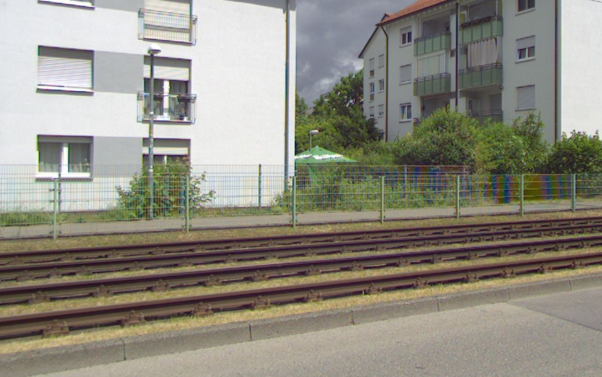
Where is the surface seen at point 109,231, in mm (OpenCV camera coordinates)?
(-3702, 785, 11961)

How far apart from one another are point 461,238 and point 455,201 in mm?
4563

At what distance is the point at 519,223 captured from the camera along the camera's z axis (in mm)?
13427

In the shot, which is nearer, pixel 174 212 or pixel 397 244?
pixel 397 244

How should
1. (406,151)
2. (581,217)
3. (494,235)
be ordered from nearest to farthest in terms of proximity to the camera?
(494,235) < (581,217) < (406,151)

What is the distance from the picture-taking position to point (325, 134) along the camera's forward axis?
150 feet

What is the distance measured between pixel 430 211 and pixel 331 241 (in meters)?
5.86

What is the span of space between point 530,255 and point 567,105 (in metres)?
26.4

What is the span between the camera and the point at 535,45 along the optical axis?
3332 centimetres

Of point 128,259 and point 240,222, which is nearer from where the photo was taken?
point 128,259

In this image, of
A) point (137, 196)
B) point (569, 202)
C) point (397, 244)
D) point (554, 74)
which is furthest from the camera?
point (554, 74)

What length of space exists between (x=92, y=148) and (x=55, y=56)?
3.13 m

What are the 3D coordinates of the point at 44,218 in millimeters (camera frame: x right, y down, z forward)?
(-5705, 637, 13833)

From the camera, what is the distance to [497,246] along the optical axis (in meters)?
10.8

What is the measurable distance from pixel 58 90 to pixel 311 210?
9733mm

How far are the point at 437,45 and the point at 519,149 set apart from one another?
17.3 meters

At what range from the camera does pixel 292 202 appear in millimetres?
13950

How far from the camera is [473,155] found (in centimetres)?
2122

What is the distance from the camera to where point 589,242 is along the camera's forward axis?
452 inches

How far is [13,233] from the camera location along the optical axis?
37.5ft

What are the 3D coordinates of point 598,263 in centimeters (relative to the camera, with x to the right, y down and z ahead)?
(423, 102, 851)

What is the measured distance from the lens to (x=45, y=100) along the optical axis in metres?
19.8

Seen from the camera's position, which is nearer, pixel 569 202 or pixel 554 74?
pixel 569 202
